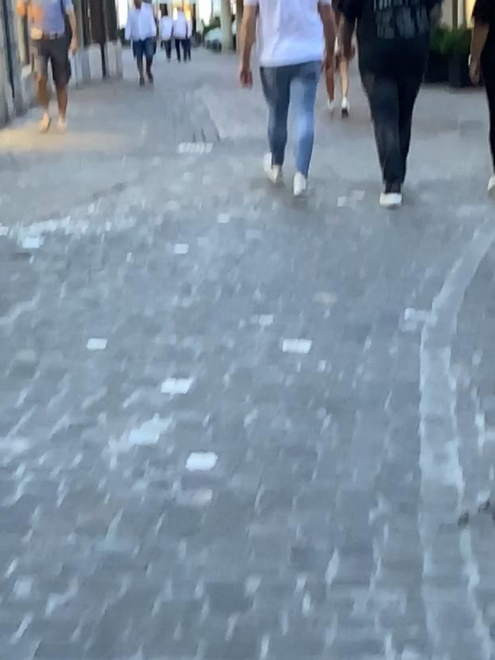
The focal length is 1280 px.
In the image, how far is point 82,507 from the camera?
322cm

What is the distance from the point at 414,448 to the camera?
365 cm

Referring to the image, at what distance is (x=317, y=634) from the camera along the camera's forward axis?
2542mm

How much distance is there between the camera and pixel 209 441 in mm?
3720

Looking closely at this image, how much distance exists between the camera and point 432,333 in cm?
490
